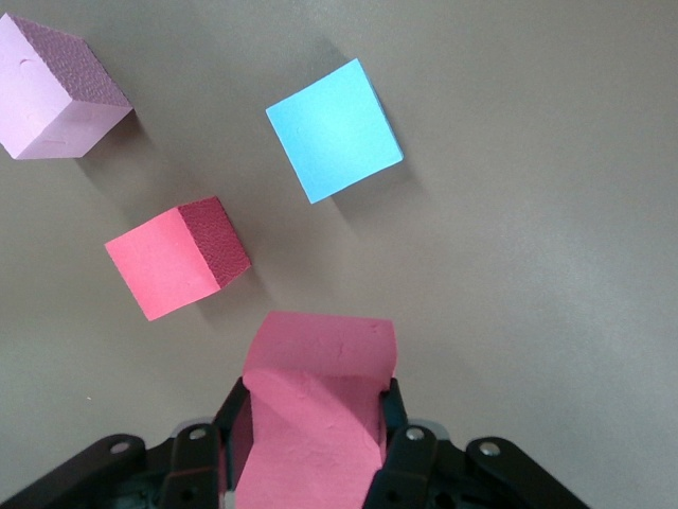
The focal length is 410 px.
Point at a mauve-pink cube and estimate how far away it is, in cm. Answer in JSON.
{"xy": [177, 259], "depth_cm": 26.5}
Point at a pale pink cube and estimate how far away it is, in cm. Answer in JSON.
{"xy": [59, 98], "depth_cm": 24.9}
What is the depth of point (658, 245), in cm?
27.8
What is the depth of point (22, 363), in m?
0.382
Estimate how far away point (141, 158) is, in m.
0.314
